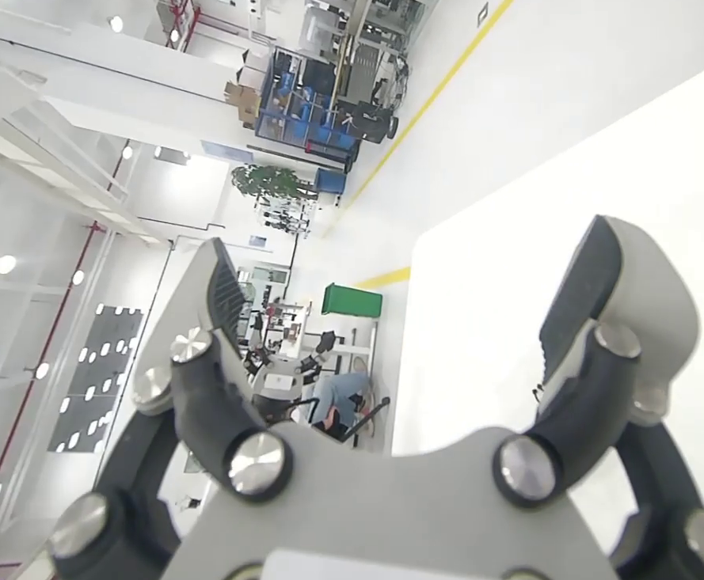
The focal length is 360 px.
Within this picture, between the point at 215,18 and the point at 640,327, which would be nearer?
the point at 640,327

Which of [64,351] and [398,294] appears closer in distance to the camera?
[398,294]

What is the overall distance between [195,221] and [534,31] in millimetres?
6747

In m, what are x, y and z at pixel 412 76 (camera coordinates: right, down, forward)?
(0.633, -2.233, 3.273)

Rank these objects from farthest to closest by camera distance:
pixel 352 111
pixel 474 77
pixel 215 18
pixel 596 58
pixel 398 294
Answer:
pixel 215 18 → pixel 352 111 → pixel 398 294 → pixel 474 77 → pixel 596 58

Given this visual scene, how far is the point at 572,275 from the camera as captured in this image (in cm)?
9.0

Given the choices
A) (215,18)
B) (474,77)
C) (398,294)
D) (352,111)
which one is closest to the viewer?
(474,77)

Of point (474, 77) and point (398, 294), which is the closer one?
point (474, 77)

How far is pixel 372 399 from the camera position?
9.503 feet

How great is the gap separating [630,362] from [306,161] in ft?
19.574

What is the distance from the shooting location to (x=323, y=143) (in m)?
5.394

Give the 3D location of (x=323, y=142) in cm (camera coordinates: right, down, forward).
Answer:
(-44.5, -237.0, 539.1)

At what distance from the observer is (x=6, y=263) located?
17.254 ft

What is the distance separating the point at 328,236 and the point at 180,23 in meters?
4.265

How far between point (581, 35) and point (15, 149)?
5622 mm

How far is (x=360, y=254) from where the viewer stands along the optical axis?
13.112ft

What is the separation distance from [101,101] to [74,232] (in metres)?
2.850

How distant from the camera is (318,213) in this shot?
263.01 inches

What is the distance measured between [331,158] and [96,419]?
5.297 meters

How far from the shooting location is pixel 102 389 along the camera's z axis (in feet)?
21.135

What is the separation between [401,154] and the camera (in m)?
3.187

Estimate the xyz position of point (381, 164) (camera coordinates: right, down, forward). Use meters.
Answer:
(0.348, -1.467, 3.888)

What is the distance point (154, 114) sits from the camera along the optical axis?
4500 millimetres
